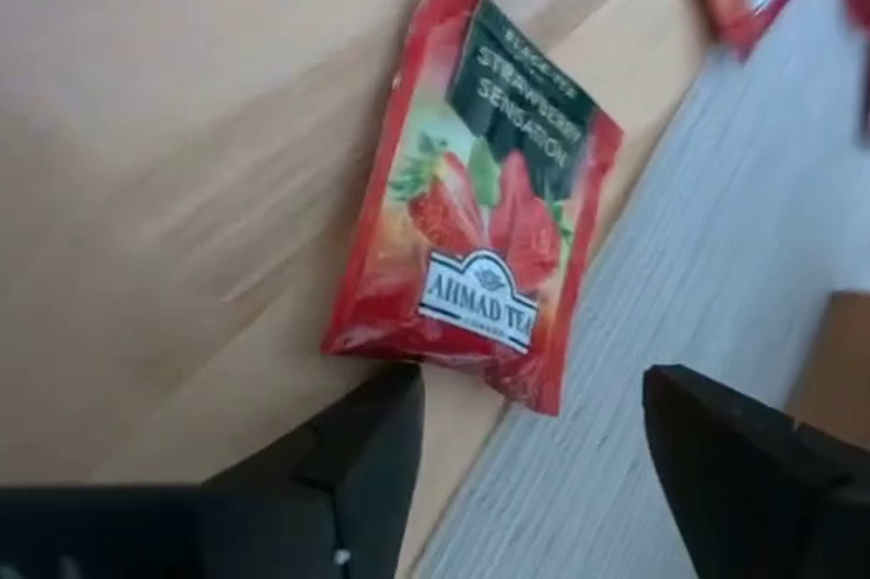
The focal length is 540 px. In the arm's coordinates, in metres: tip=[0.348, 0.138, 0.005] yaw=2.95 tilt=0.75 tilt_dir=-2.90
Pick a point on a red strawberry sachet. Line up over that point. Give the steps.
Red strawberry sachet: pixel (498, 146)
Where the gripper would land: (514, 371)
Error right in the picture ≈ -0.006 m
Error up in the picture ≈ 0.046 m
Picture right, in the arm's axes = (cos(yaw), sin(yaw)) = (cos(2.95), sin(2.95)) = (-0.982, 0.190)
Picture up, in the arm's axes = (-sin(yaw), cos(yaw)) = (-0.190, -0.982)
Move = error right * picture right + error up * picture up = -0.006 * (-0.982, 0.190) + 0.046 * (-0.190, -0.982) = (-0.003, -0.046) m
Goal = tip + move = (0.348, 0.138) + (-0.003, -0.046) = (0.345, 0.092) m
Length of the move = sqrt((-0.003)^2 + (-0.046)^2) = 0.046 m
Already lined up (within 0.02 m)? 0.046 >= 0.02, so no
